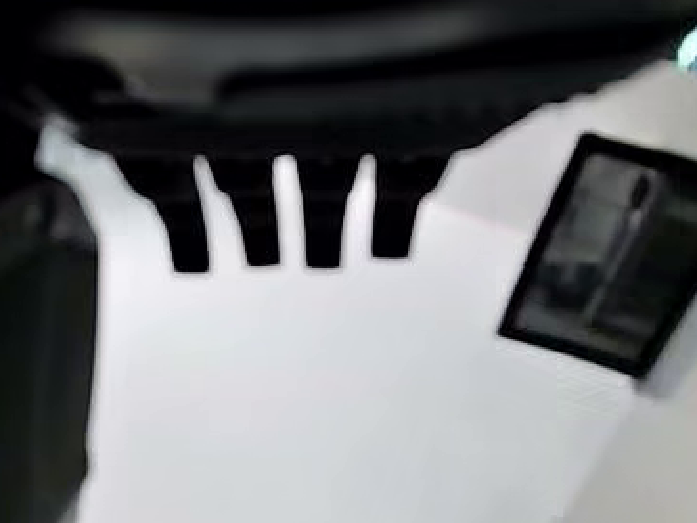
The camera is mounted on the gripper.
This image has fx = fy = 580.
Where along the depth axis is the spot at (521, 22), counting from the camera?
66 mm.
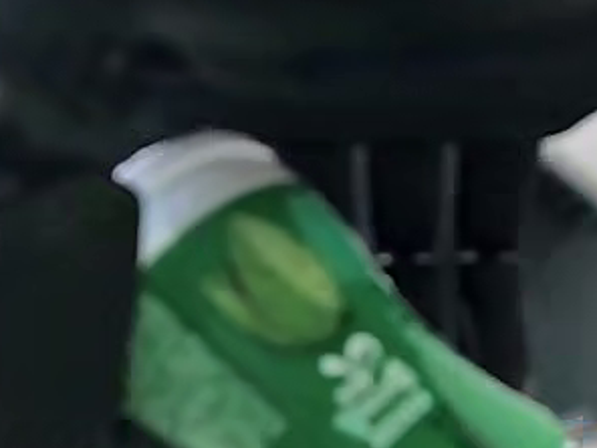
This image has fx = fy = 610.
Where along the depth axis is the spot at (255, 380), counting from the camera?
89 mm.
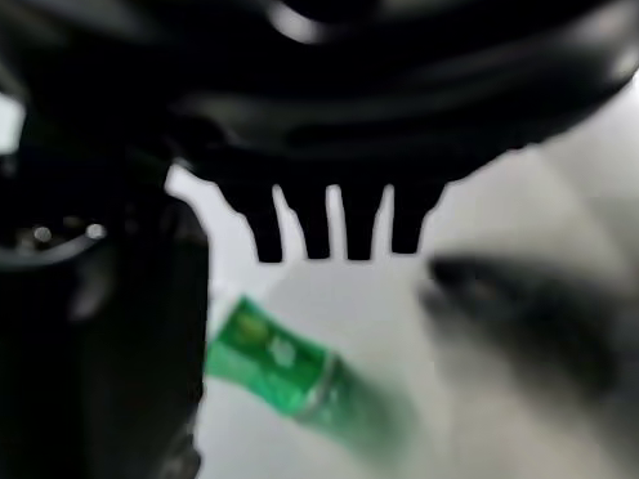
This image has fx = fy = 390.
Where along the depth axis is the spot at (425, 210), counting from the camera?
117 mm.
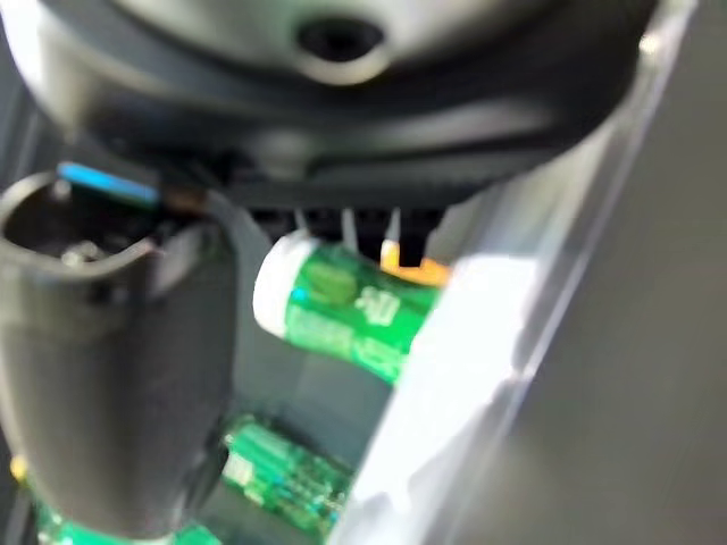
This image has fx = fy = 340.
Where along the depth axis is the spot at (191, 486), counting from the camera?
97 mm.
